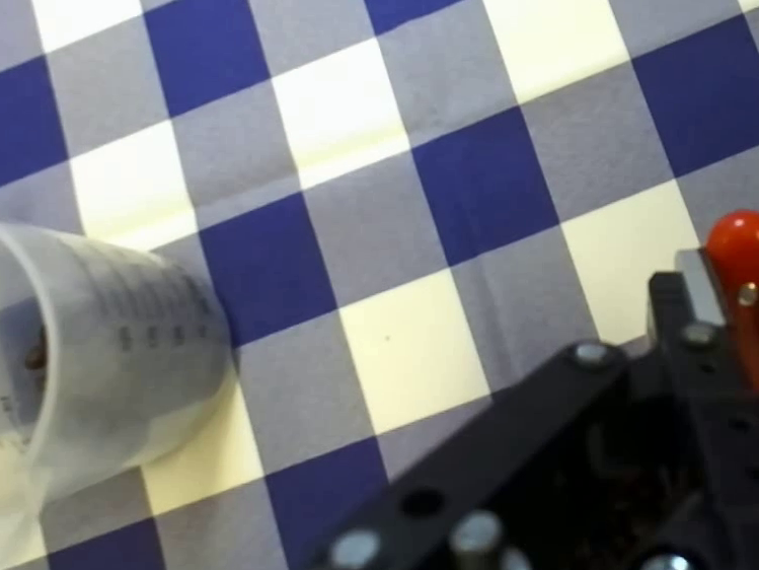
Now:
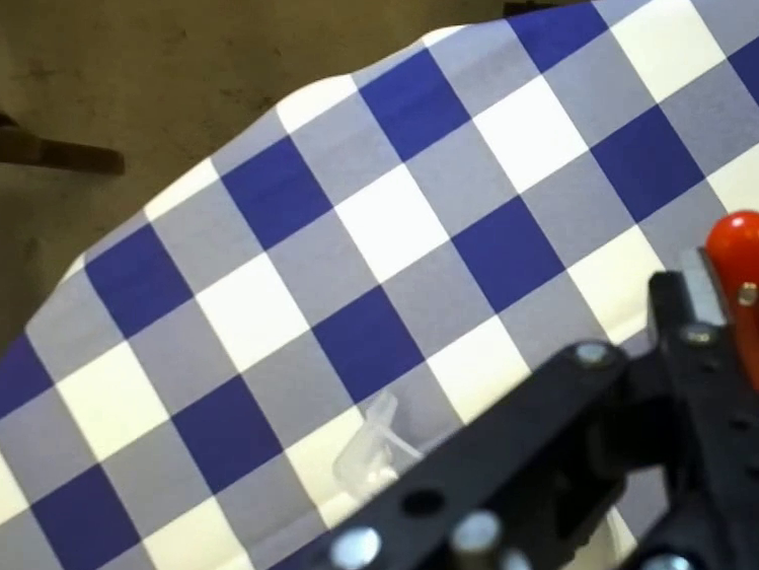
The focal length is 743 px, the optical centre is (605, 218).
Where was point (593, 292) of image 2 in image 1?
[305, 117]
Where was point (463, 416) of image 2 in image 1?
[104, 244]
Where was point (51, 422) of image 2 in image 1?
out of view
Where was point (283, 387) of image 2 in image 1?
out of view
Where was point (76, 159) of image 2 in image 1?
hidden
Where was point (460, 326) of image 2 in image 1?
[133, 128]
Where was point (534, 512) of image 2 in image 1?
on the gripper
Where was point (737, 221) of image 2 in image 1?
moved
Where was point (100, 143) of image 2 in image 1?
hidden
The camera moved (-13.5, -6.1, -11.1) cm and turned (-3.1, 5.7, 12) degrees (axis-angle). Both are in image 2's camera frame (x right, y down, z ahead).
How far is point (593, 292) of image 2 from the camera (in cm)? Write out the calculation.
Same point in image 1: (305, 117)
Lens distortion: small
Without the rotation = (305, 117) rotated by (3.1, -5.7, -12) degrees = (193, 147)
Parallax in x = 193 - 593 = -400 px
Pixels from centre = 193 - 605 = -412 px
Depth = (focal length * move right - pixels from centre * move ahead) / parallax = (743 * (-13.5) - (-412) * (-11.1)) / (-400) = (-10030.5 - 4573.2) / (-400) = -14603.7 / (-400) = 36.5 cm
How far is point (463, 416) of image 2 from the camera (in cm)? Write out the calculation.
Same point in image 1: (104, 244)
Lens distortion: small
Without the rotation = (104, 244) rotated by (3.1, -5.7, -12) degrees = (5, 324)
Parallax in x = 5 - 463 = -458 px
Pixels from centre = 5 - 605 = -600 px
Depth = (focal length * move right - pixels from centre * move ahead) / parallax = (743 * (-13.5) - (-600) * (-11.1)) / (-458) = (-10030.5 - 6660) / (-458) = -16690.5 / (-458) = 36.4 cm
